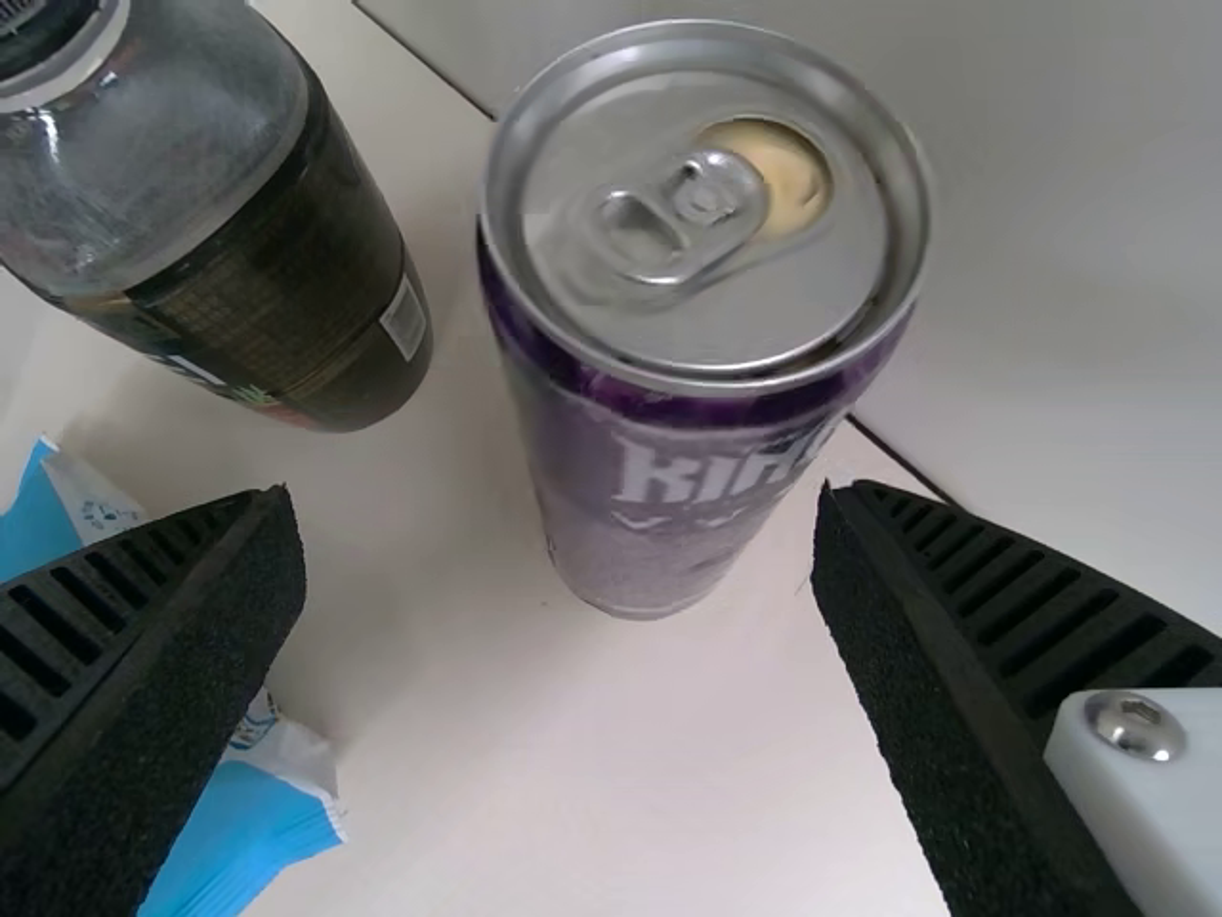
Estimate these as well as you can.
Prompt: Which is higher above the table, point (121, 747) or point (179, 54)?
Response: Point (121, 747)

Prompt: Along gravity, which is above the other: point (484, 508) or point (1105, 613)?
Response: Point (1105, 613)

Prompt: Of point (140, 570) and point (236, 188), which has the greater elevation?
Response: Point (140, 570)

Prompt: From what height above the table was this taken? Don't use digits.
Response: Nine inches

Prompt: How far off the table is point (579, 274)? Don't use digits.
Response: Six inches

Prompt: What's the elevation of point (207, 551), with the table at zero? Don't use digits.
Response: Five inches

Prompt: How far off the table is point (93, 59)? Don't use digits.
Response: Five inches

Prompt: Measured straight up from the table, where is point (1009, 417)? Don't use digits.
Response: Zero inches

